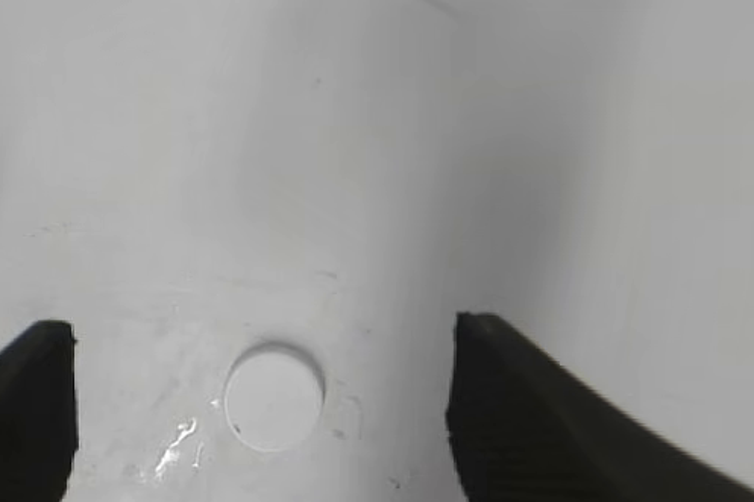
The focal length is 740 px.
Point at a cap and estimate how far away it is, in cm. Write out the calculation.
Position in the image: (275, 398)
Edges: (256, 449), (292, 342)
Span in pixels = sqrt((292 - 256)**2 + (449 - 342)**2) = 113 px
Physical span ~ 4.4 cm
Depth = focal length * physical span / span in pixels = 740 * 4.4 / 113 = 28.8 cm
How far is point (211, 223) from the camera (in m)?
0.296
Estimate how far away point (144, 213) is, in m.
0.297
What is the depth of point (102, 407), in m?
0.298
